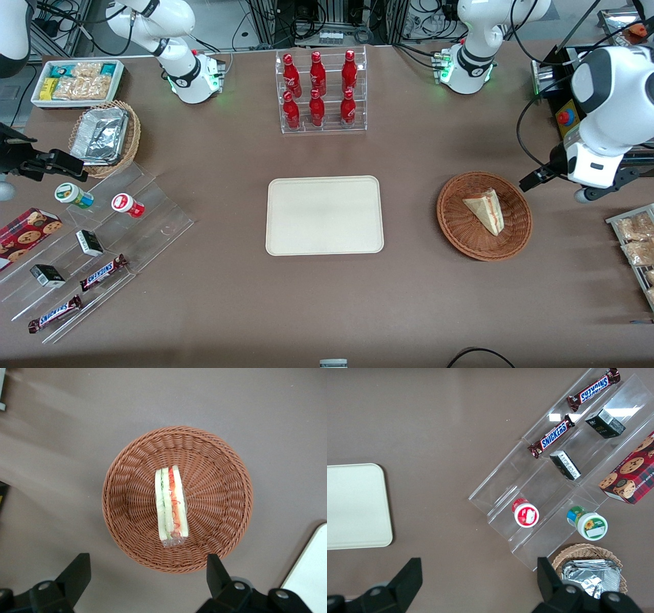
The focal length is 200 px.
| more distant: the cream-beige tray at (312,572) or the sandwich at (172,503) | The cream-beige tray. |
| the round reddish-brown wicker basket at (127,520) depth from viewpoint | 43 cm. |
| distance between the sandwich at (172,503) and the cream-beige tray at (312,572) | 39 cm. |
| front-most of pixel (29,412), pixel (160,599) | Pixel (29,412). |
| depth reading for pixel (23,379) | 41 cm. |
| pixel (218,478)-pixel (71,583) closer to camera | Pixel (71,583). |
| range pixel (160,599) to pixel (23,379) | 57 cm. |
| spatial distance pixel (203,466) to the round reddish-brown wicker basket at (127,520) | 20 cm. |
